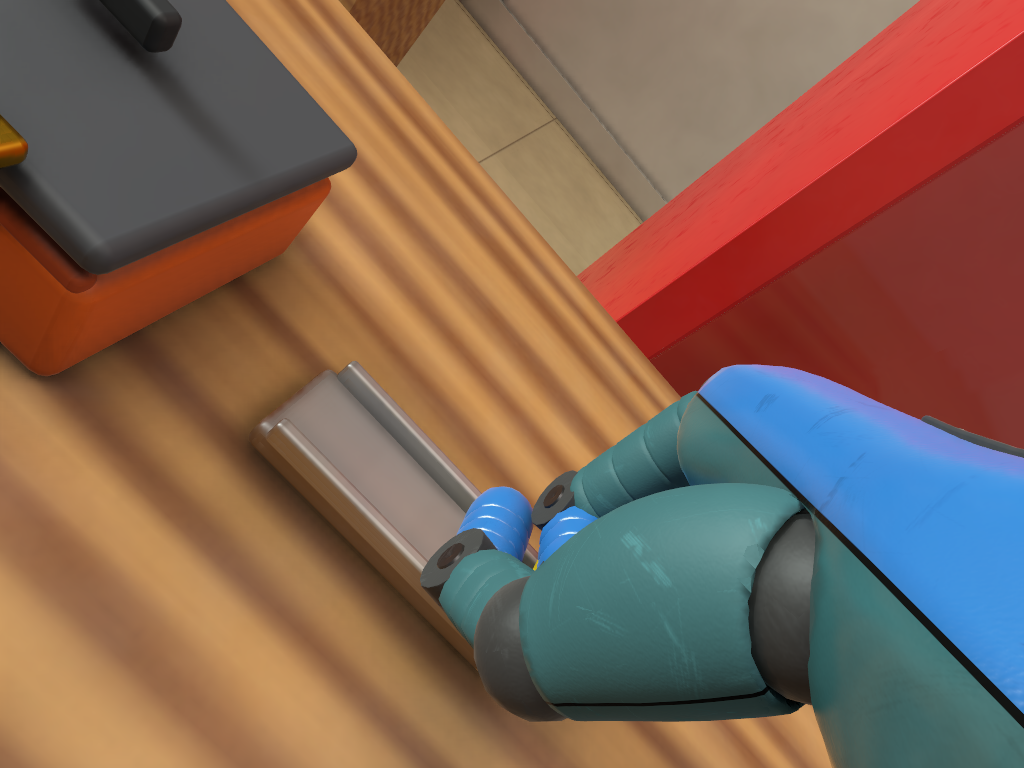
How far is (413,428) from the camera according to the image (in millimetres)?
272

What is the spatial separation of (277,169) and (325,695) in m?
0.173

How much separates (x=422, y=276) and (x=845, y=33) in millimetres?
2439

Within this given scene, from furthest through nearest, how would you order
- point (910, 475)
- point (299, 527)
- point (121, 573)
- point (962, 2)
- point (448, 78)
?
point (448, 78), point (962, 2), point (299, 527), point (121, 573), point (910, 475)

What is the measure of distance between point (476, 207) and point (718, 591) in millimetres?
380

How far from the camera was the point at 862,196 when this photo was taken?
567mm

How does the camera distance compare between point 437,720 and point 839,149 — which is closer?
point 437,720

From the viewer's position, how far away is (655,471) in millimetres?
140

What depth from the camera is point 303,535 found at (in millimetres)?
244

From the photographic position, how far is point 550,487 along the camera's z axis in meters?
0.163

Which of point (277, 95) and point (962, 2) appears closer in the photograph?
point (277, 95)

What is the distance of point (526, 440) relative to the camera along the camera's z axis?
1.159ft

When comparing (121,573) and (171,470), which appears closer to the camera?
(121,573)

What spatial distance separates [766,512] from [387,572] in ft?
0.637

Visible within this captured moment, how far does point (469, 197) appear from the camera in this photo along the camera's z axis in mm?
432

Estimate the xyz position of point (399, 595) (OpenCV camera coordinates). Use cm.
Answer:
(-4.3, 8.0, 25.9)

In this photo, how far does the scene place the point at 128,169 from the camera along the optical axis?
7.34 inches

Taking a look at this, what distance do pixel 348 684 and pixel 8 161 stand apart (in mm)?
179

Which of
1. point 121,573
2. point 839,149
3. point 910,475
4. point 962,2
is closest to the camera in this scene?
point 910,475

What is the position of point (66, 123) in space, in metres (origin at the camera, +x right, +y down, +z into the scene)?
(-0.118, -0.069, 0.180)

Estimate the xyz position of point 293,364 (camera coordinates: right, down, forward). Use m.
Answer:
(-0.089, -0.008, 0.278)

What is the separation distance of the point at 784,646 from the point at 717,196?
34.67 inches

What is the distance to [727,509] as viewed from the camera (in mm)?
85
